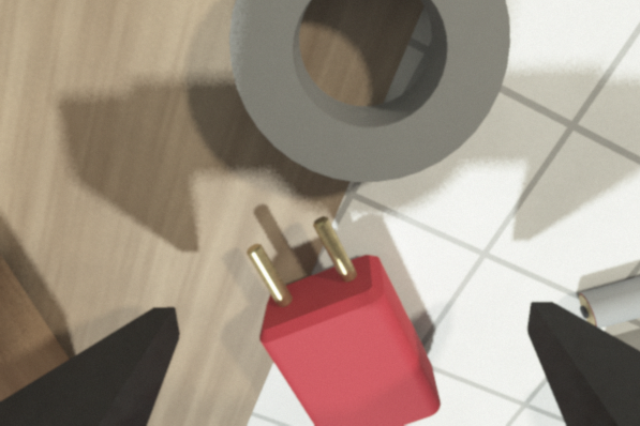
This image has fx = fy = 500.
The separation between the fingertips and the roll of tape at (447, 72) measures 64 mm.
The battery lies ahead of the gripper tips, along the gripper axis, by 14 mm.
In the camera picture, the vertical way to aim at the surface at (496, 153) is up.
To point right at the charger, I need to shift 1 mm left and 7 mm down.
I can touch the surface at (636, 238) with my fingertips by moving 81 mm right, 10 mm up and 23 mm forward.
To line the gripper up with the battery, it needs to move 78 mm right.
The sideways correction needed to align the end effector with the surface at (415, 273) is 19 mm right.
